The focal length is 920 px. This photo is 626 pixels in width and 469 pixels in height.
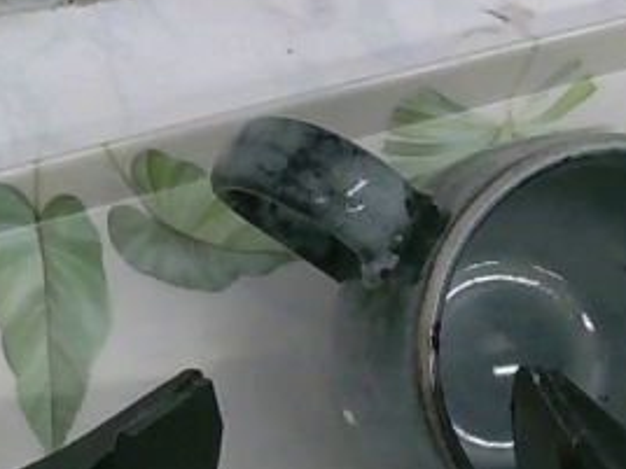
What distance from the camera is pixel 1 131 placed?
0.247 m

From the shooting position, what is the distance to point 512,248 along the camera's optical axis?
23.2 cm

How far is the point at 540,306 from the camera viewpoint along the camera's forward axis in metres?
0.237

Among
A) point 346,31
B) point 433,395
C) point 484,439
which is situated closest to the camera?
point 433,395

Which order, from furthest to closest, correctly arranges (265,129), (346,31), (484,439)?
(346,31)
(484,439)
(265,129)

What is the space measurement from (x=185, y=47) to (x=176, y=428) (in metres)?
0.153

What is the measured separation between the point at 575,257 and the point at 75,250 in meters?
0.127

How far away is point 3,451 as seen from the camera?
23.2 cm

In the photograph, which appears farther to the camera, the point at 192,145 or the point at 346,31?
the point at 346,31

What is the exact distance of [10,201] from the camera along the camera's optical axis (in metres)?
0.235

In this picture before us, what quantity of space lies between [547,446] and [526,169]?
2.48 inches

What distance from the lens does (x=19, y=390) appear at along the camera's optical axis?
0.234 metres

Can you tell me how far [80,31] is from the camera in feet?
0.836

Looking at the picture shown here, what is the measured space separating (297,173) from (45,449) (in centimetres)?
11.0

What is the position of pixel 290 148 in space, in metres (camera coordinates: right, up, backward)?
(-0.004, 0.016, -0.171)

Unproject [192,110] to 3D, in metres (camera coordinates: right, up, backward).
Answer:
(-0.032, 0.033, -0.252)

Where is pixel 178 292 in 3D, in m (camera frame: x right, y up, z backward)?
(-0.034, -0.015, -0.241)

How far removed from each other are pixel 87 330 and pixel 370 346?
0.310 feet

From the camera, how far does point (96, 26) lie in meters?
0.255

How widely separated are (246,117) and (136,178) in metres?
0.032

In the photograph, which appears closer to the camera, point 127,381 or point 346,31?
point 127,381

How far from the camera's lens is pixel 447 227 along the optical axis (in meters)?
0.162

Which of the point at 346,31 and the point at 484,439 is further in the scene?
the point at 346,31
